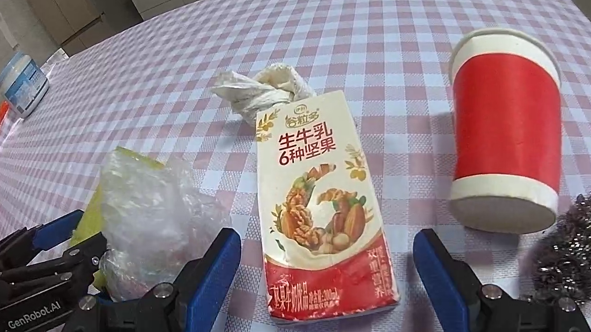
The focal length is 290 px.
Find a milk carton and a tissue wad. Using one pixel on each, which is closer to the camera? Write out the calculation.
Milk carton: pixel (318, 199), depth ≈ 11.6 cm
Tissue wad: pixel (267, 93), depth ≈ 17.3 cm
Comparison: 11.6 < 17.3
Closer: milk carton
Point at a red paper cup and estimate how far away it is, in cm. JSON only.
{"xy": [504, 135], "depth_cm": 9.3}
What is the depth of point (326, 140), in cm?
13.1
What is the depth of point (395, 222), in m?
0.137
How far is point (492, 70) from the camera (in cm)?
10.4
